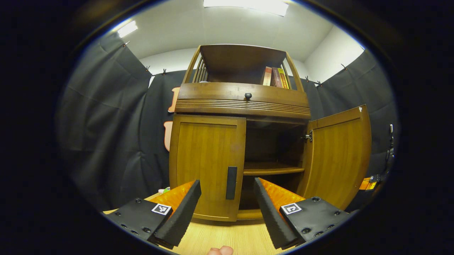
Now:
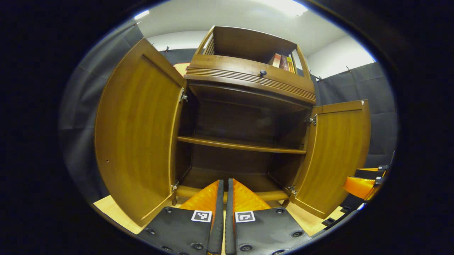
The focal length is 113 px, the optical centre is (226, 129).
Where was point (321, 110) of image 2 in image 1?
[316, 124]
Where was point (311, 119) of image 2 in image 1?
[307, 135]
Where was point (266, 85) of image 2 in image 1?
[254, 109]
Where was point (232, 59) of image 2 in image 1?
[217, 85]
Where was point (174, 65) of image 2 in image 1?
[173, 89]
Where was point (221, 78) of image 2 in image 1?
[209, 108]
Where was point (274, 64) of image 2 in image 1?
[265, 80]
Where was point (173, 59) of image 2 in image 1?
[171, 82]
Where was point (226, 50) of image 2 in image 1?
[218, 70]
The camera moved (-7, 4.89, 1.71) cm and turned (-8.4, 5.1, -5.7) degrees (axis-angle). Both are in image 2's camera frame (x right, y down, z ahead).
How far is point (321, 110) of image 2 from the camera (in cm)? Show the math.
In image 1: (316, 124)
Lens distortion: too large to triangulate
Estimated depth ~ 31.7 cm
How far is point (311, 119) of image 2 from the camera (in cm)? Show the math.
In image 1: (307, 135)
Lens distortion: too large to triangulate
Estimated depth ~ 36.4 cm
